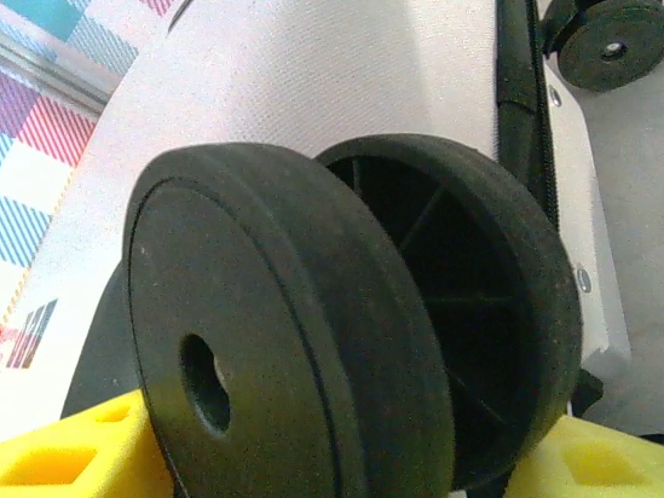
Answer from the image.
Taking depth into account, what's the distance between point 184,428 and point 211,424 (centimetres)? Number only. 0.8
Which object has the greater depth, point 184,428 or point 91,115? point 91,115
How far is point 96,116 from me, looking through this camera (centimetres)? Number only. 76.6
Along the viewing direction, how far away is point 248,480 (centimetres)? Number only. 5.8
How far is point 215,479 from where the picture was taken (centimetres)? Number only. 6.5
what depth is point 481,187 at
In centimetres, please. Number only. 6.1
